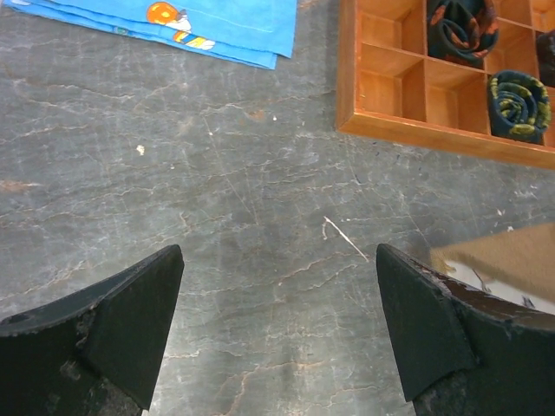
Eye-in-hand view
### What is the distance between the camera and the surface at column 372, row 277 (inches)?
About 14.5 in

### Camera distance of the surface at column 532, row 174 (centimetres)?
About 45.8 cm

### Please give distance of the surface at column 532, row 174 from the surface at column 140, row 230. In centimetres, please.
About 50.2 cm

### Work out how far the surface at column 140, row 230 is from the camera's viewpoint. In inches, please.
About 12.5 in

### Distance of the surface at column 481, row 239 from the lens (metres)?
About 0.416 m

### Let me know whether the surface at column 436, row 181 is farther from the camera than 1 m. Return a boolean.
False

